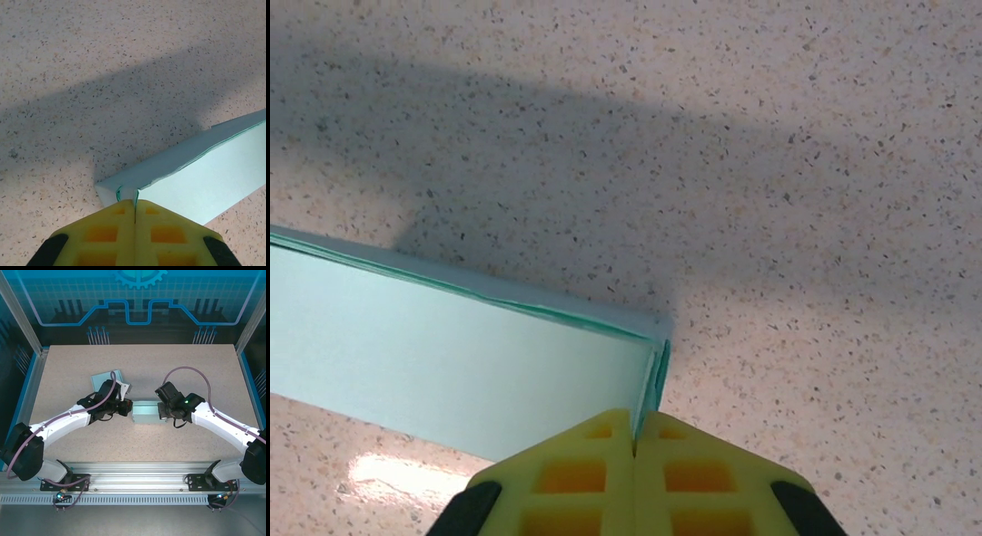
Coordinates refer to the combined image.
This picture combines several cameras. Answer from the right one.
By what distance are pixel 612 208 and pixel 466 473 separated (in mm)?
155

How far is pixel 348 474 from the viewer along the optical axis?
22.0cm

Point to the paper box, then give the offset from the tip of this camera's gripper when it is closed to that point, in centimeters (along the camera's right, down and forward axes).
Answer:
[459, 352], offset (-4.3, -1.5, 1.4)

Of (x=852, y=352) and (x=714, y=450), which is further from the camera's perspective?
(x=852, y=352)

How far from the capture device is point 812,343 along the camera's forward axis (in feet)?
0.73

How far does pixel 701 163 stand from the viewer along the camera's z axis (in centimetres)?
23.1

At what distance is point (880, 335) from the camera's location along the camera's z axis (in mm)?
223

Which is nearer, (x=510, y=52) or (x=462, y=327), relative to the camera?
(x=462, y=327)

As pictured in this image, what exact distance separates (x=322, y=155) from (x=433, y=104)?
0.07 metres

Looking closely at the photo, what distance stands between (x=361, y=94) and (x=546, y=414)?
225mm

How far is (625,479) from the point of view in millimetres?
64

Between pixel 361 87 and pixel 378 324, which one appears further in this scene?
pixel 361 87

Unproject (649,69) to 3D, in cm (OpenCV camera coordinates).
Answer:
(1.2, -11.0, 23.6)

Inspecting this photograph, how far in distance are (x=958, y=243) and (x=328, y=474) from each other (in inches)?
13.69

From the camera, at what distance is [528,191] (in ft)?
0.76

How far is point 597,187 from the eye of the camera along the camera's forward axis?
0.758 feet

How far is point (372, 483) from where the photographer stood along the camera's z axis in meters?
0.22

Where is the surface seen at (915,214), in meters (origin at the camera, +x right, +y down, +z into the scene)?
(0.152, -0.031, 0.228)
